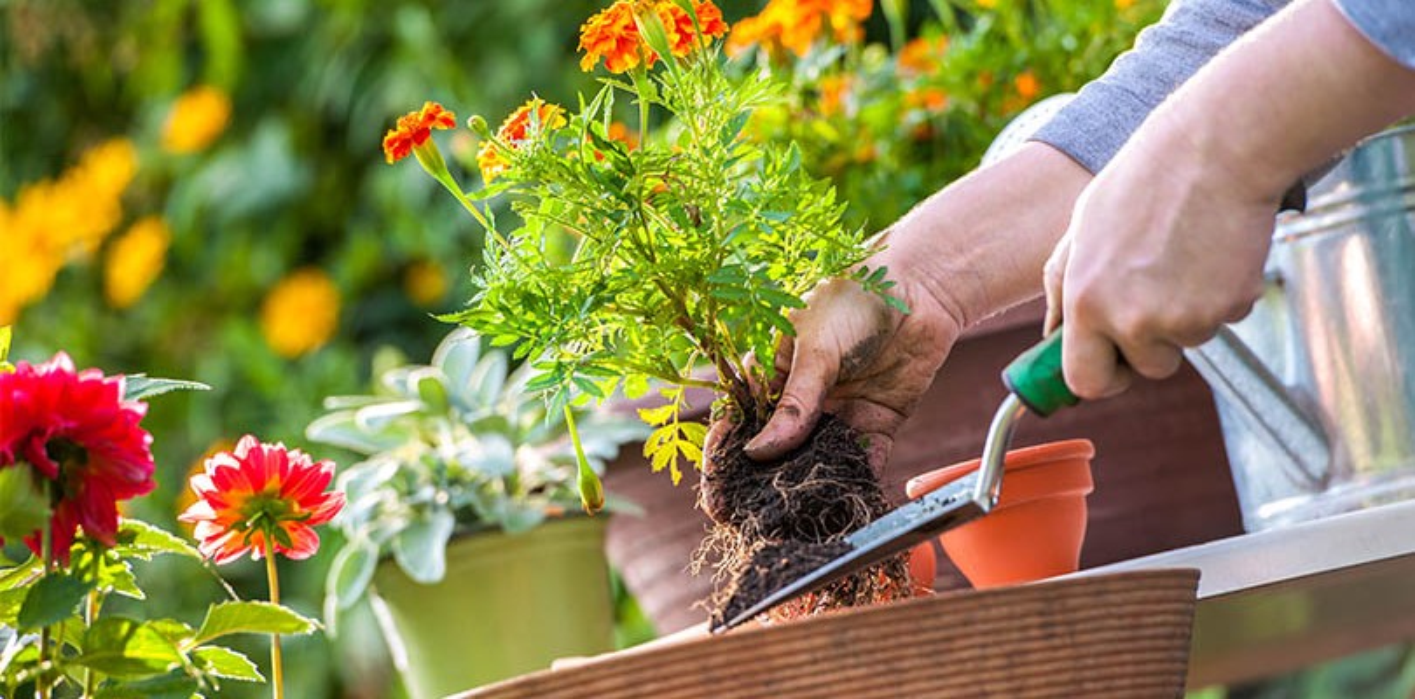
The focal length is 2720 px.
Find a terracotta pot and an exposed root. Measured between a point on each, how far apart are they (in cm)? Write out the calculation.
Terracotta pot: pixel (1022, 516), depth ≈ 153.8 cm
Exposed root: pixel (792, 523), depth ≈ 146.3 cm
Difference in the image plane ≈ 13.3 cm
Depth difference = 153.8 − 146.3 = 7.5 cm
Total distance = √(difference in the image plane² + depth difference²) = √(13.3² + 7.5²) = 15.3 cm
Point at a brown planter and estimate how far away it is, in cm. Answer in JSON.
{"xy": [952, 425], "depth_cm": 185.8}
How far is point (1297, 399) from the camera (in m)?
1.704
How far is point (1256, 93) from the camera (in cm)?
126.8
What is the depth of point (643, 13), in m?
1.427
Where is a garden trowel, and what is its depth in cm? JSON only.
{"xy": [947, 500], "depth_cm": 133.2}
